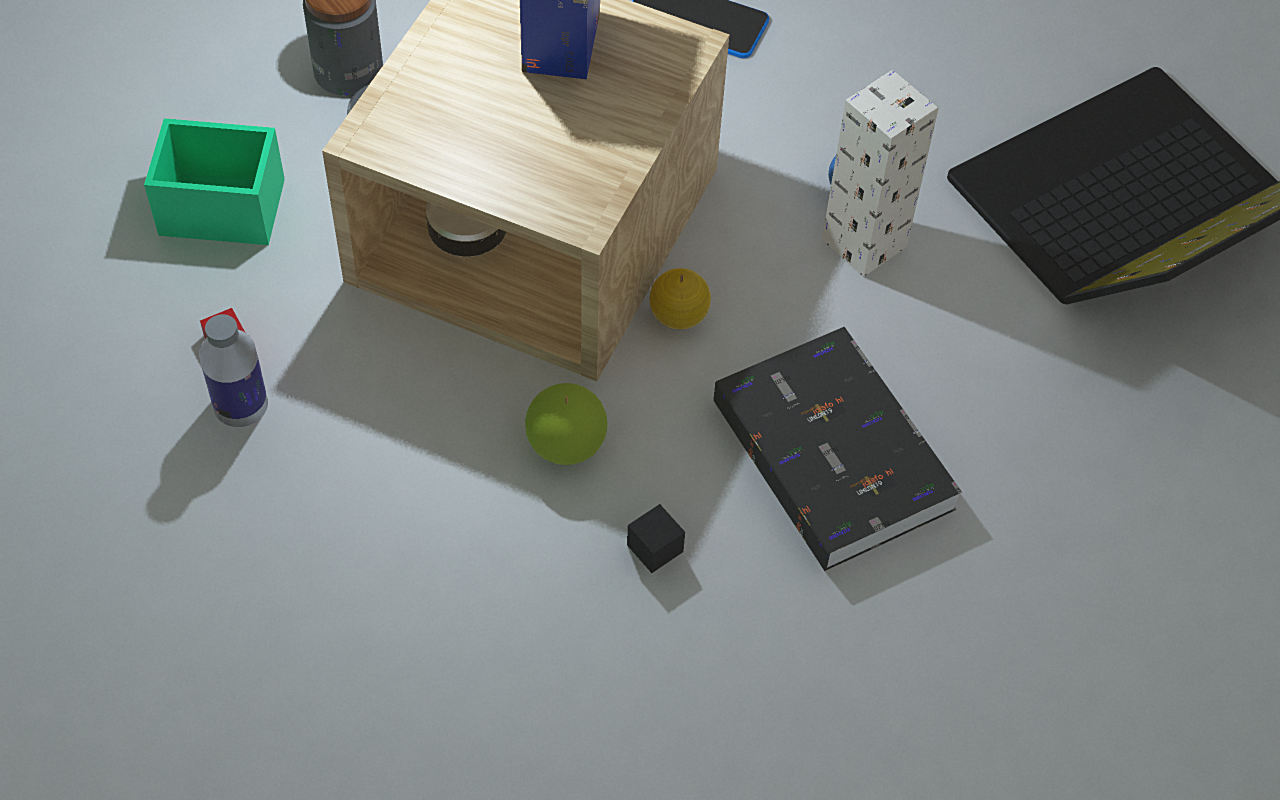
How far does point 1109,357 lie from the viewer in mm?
2039

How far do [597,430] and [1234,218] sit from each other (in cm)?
70.6

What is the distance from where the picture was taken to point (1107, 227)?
2119mm

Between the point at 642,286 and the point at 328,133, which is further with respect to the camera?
the point at 328,133

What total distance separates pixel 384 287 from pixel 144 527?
35.3 centimetres

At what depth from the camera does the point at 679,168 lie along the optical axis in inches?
78.75

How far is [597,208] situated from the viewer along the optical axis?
1860 mm

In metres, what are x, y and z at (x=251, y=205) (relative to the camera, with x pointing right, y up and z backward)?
(-0.404, 0.202, -2.035)

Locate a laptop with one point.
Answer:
(1120, 190)

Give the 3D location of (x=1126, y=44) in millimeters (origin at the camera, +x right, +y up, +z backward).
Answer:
(568, 415, -2288)

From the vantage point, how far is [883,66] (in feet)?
7.408

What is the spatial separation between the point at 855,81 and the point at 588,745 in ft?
2.860

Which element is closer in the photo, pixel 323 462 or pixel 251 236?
pixel 323 462

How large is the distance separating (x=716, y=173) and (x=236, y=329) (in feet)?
1.916

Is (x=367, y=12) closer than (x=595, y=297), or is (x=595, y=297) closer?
(x=595, y=297)

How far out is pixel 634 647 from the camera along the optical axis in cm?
183.9

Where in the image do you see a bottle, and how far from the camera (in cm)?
(232, 373), 188.5 cm

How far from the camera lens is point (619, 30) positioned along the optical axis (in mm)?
1989

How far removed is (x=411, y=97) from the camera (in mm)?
1931
